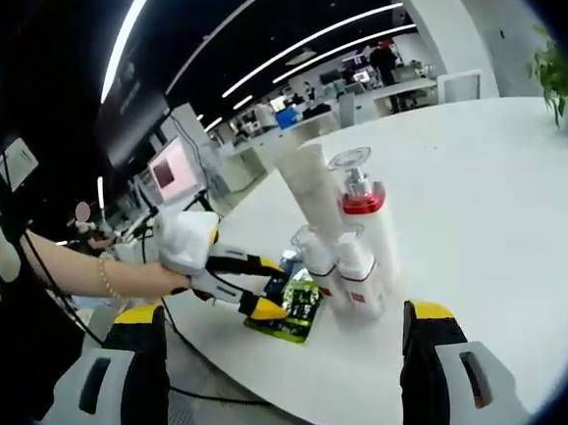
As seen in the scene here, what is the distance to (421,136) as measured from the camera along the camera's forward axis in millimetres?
526

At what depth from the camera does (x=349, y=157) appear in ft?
0.571

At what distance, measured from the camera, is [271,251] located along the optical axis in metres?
0.430

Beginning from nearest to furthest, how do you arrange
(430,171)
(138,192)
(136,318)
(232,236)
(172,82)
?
1. (136,318)
2. (430,171)
3. (232,236)
4. (138,192)
5. (172,82)

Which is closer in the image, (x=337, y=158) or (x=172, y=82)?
(x=337, y=158)

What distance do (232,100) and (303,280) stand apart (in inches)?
224.03

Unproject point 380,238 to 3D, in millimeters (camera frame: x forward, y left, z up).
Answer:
(181, -91, -24)

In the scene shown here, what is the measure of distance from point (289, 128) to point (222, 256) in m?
2.697

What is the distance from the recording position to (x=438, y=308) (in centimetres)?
7.7

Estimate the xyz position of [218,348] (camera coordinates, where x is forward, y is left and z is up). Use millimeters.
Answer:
(262, 102, -211)

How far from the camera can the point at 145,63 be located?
46.0 cm

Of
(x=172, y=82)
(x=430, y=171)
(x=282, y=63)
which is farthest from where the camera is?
(x=282, y=63)

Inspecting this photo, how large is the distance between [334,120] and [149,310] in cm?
304.2

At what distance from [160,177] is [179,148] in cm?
24.6

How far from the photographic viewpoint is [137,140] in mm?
659

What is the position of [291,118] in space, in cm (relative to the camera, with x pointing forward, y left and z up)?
(274.1, -11.2, 134.2)

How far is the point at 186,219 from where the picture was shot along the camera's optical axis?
21.8cm

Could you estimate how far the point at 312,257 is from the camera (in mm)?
188

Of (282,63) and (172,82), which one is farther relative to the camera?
(282,63)

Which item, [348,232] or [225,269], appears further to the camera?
[225,269]

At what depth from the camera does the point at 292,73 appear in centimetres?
462.4

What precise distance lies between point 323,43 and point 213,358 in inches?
226.47

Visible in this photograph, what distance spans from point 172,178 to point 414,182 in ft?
2.954
